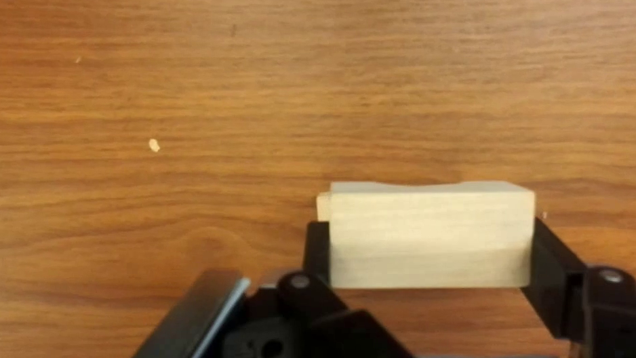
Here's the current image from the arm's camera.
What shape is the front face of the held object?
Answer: It is a rectangle, wider than it is tall.
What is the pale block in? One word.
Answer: Gripper
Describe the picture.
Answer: A black gripper holds a pale wooden block over a brown wood-grain surface with a small light-coloured speck on it.
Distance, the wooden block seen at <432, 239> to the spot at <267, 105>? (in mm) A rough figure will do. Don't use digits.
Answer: Ninety-seven millimetres
